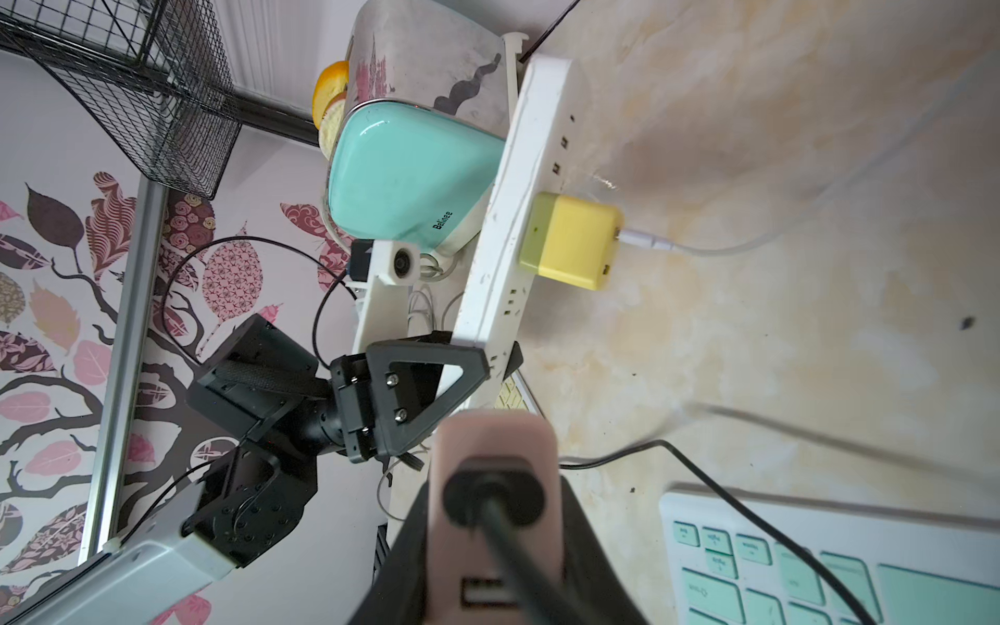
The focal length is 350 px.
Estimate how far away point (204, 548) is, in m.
0.25
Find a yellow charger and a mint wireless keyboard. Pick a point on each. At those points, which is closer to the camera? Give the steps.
Yellow charger: pixel (574, 240), depth ≈ 17.2 cm
Mint wireless keyboard: pixel (839, 574), depth ≈ 14.4 cm
Depths: 14.4 < 17.2
Closer to the camera: mint wireless keyboard
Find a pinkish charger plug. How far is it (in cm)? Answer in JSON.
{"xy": [496, 449], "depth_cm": 7.1}
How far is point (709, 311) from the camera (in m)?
0.21
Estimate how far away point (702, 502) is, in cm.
19.2
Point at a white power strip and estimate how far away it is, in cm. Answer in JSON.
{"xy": [519, 188], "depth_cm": 18.1}
